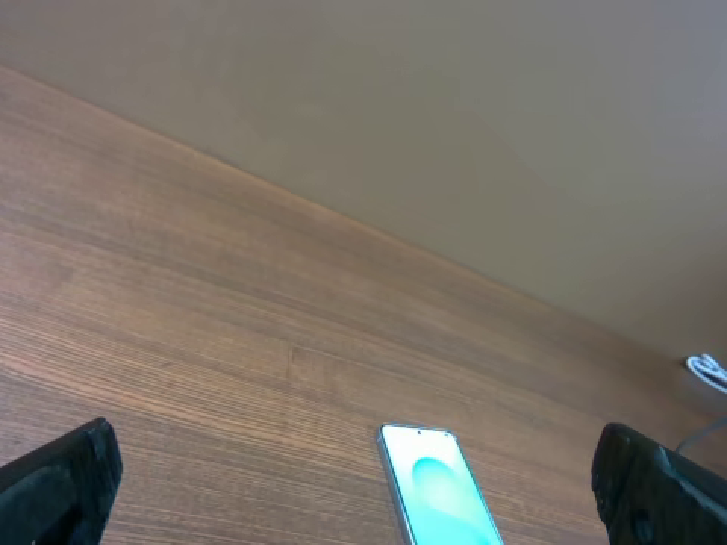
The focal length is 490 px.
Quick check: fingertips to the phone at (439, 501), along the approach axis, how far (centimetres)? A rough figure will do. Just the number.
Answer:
15
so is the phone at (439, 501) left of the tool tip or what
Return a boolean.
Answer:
false
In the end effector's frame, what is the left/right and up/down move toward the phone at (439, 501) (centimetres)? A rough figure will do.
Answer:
5 to the right; 20 down
